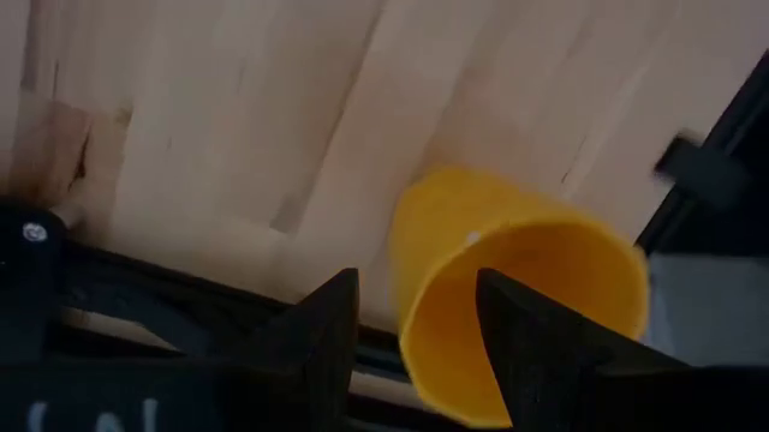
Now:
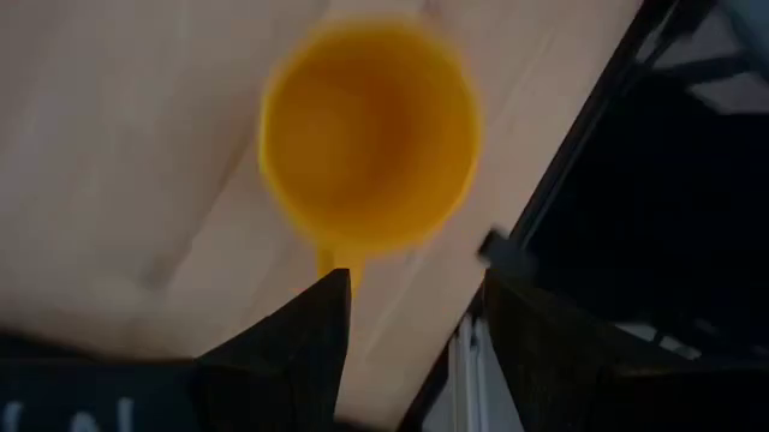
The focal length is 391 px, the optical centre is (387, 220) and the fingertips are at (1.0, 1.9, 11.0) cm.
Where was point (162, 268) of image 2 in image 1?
[291, 208]
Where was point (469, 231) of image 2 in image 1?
[648, 140]
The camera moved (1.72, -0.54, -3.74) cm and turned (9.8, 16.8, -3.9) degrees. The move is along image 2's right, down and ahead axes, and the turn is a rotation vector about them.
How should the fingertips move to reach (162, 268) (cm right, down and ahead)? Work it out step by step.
In image 1: (291, 208)
Lens distortion: small, but the shift is too small to rely on once the turn is undone
Estimated depth ≈ 22.1 cm
Right of the camera = (x - centre x) * depth / focal length = (162 - 387) * 22.1 / 391 = -12.7 cm
Down from the camera = (y - centre y) * depth / focal length = (268 - 220) * 22.1 / 391 = 2.7 cm
Offset = (right, down, depth) - fingertips = (-12.7, 2.7, 22.1) - (1.0, 1.9, 11.0) = (-13.7, 0.8, 11.1) cm
Between the fingers? no
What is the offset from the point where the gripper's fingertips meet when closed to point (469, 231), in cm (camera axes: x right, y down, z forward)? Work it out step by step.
In image 1: (648, 140)
Lens distortion: small
With the camera's turn undone = (648, 140) rotated by (-9.8, -16.8, 3.9) degrees = (505, 226)
Disparity in x = 505 - 469 = 36 px
Pixels from centre = 505 - 387 = 118 px
Depth = (focal length * move right - pixels from centre * move ahead) / disparity = (391 * 1.72 - 118 * (-3.74)) / 36 = (672.52 - (-441.32)) / 36 = 1113.84 / 36 = 30.9 cm
Right of the camera = (x - centre x) * depth / focal length = (469 - 387) * 30.9 / 391 = 6.5 cm
Down from the camera = (y - centre y) * depth / focal length = (231 - 220) * 30.9 / 391 = 0.9 cm
Offset = (right, down, depth) - fingertips = (6.5, 0.9, 30.9) - (1.0, 1.9, 11.0) = (5.5, -1.0, 19.9) cm
Between the fingers? no
